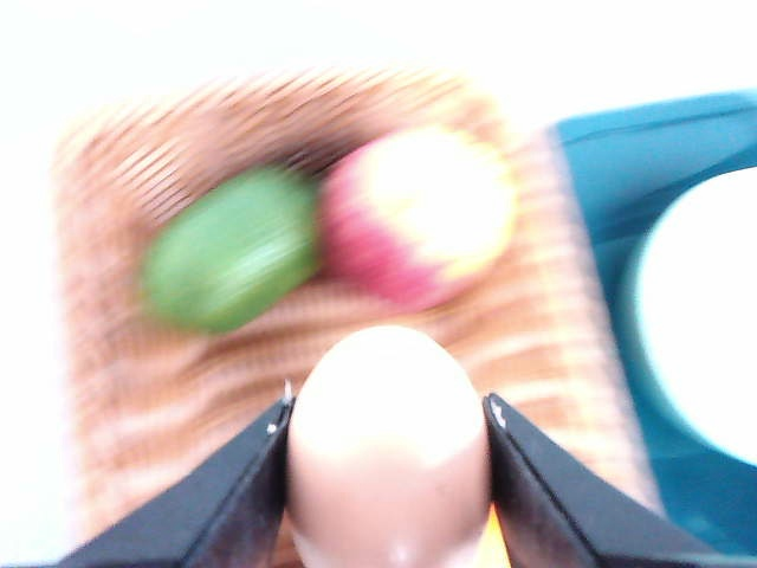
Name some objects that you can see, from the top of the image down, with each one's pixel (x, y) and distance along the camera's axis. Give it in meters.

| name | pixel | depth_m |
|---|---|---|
| blue plastic bin | [626, 167] | 0.319 |
| red and yellow apple | [413, 218] | 0.209 |
| green avocado | [234, 252] | 0.214 |
| brown wicker basket | [150, 401] | 0.228 |

